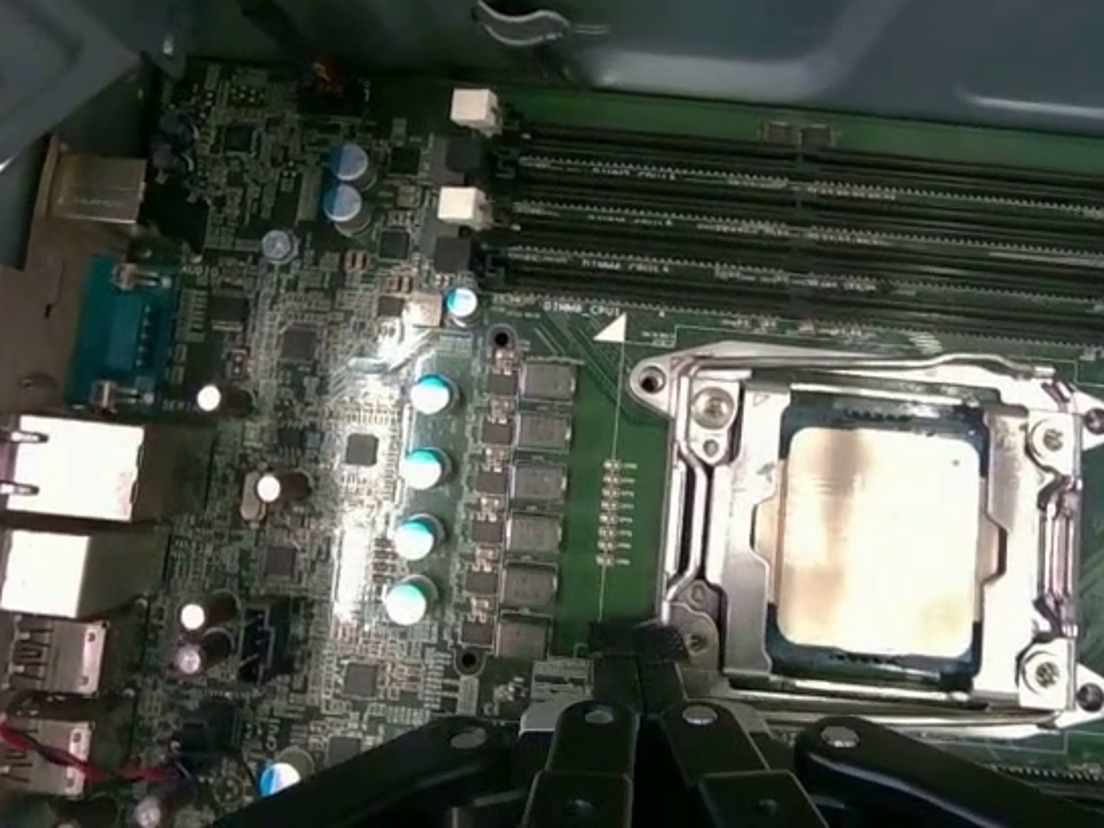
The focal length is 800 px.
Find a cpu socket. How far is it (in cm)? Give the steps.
Location: (876, 513)
Edges: (665, 529), (1076, 550)
Apparent size = sqrt((1076 - 665)**2 + (550 - 529)**2) = 412 px
Real size ~ 8.4 cm
Distance from the camera = focal length * real size / apparent size = 800 * 8.4 / 412 = 16.3 cm
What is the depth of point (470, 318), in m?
0.168
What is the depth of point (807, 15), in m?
0.151
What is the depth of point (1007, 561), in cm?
16.0
